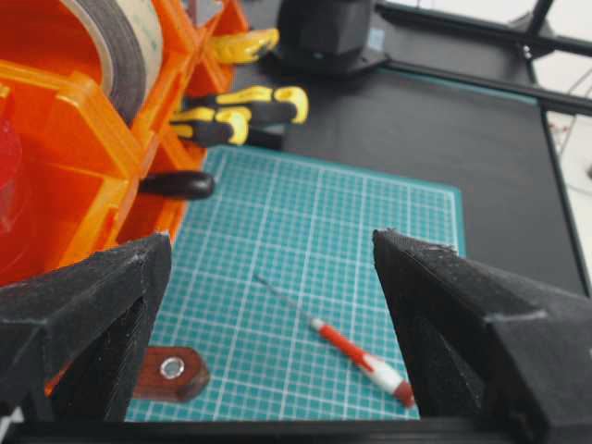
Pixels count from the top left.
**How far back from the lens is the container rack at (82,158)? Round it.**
It's about 10 in away.

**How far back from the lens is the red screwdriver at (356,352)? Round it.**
It's about 20 in away.

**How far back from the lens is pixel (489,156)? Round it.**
It's about 29 in away.

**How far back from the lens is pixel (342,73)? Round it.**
It's about 31 in away.

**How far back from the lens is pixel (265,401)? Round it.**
It's about 18 in away.

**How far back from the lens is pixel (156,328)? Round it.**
It's about 20 in away.

